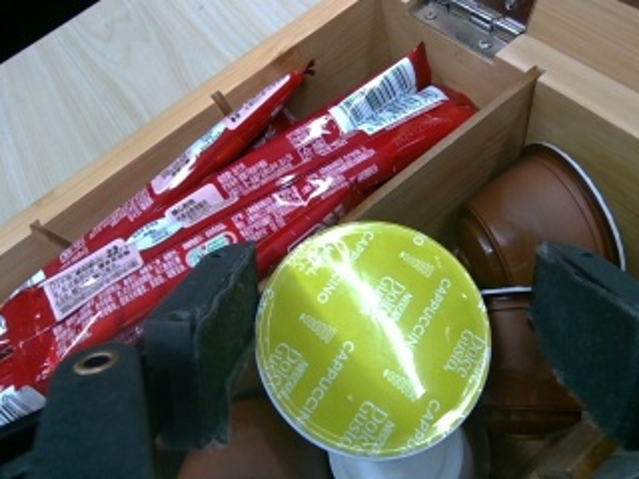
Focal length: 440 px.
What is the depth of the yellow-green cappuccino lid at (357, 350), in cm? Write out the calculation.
Real span ≈ 5.1 cm
Edge pixels: (256, 350), (490, 350)
Apparent span = 490 − 256 = 234 px
Distance = focal length × real span ÷ apparent span = 440 × 5.1 ÷ 234 = 9.6 cm
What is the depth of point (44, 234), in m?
0.136
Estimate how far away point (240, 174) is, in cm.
13.1
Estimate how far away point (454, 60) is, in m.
0.141
